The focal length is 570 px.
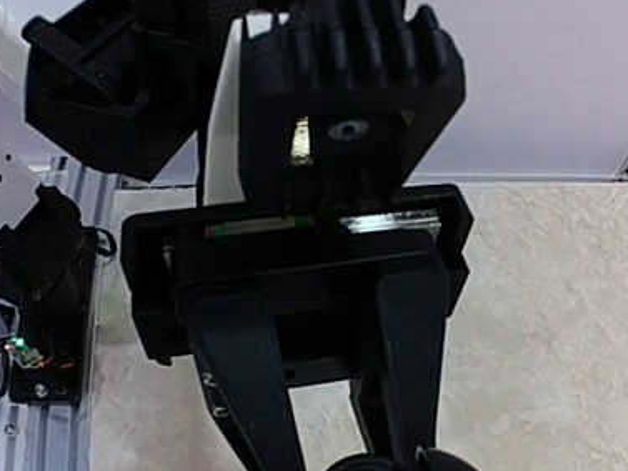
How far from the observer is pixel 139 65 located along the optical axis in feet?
0.695

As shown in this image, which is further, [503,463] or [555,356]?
[555,356]

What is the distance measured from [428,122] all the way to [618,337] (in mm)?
570

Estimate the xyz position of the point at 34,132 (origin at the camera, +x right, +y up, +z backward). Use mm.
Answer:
(-338, 123, -622)

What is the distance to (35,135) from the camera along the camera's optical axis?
62.4 centimetres

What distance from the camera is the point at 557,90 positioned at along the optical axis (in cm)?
65.0

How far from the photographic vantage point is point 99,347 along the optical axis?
50.4 centimetres

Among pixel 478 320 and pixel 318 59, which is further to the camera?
pixel 478 320

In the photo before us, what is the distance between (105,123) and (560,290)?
526 millimetres

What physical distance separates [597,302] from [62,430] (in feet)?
1.853

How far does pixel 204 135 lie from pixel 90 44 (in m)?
0.069

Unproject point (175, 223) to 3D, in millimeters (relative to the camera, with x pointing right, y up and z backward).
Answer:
(-38, 3, -152)

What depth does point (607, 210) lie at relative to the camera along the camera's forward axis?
67.9cm

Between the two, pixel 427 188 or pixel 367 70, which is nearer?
pixel 367 70

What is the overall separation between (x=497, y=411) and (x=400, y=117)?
46.7 cm

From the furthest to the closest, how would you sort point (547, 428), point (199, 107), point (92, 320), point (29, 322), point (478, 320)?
point (478, 320), point (92, 320), point (547, 428), point (29, 322), point (199, 107)

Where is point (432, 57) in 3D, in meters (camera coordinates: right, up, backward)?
(0.017, 0.027, -0.081)

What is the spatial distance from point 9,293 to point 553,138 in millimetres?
668

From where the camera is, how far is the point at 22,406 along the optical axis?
0.455 m

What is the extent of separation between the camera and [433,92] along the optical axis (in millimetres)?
84

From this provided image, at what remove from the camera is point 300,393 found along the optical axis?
0.493m

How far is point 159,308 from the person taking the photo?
15.8cm

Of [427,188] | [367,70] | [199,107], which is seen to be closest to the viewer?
[367,70]
